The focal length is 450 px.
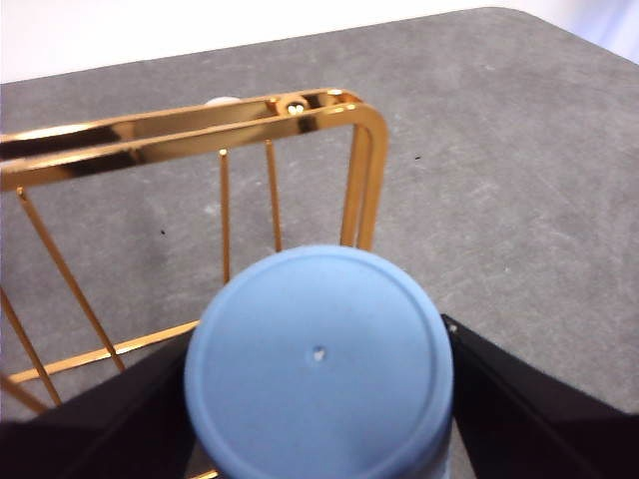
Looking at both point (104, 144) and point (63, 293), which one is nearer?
point (104, 144)

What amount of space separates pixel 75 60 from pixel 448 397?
0.535m

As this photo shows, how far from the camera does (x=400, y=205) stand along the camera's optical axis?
374 mm

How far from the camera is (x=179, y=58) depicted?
534 millimetres

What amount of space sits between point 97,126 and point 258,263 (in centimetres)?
5.1

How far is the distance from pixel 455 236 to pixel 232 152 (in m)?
0.209

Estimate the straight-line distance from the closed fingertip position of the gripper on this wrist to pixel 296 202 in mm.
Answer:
243

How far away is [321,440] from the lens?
8.5 centimetres

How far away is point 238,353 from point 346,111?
0.081 meters

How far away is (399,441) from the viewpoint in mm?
85

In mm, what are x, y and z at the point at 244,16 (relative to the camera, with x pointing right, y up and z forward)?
(-99, 267, 543)

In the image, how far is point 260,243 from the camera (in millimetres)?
332

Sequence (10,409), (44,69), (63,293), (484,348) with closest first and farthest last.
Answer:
(484,348), (10,409), (63,293), (44,69)

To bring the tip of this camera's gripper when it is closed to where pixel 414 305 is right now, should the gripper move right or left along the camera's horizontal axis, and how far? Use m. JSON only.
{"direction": "right", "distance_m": 0.020}

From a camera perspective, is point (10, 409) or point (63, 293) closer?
point (10, 409)

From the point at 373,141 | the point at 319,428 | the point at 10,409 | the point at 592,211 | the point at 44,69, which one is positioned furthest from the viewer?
the point at 44,69

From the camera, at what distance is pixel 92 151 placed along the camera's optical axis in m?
0.108

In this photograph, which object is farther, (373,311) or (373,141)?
(373,141)

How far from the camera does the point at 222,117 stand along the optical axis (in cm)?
12.4

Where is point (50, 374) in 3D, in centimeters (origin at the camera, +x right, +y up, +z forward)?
(-15.5, -7.6, 25.6)

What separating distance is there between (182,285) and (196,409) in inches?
8.80

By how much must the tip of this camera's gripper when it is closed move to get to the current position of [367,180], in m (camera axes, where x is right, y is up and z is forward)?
(0.015, 0.049, 0.034)

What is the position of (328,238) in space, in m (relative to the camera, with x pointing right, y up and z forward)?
(0.002, 0.002, 0.340)

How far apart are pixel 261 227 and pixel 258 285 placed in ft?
0.794

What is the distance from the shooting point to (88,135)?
0.108 m

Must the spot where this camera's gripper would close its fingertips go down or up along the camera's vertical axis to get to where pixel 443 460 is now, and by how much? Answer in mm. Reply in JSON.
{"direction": "down", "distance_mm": 20}

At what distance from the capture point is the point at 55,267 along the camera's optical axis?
0.309m
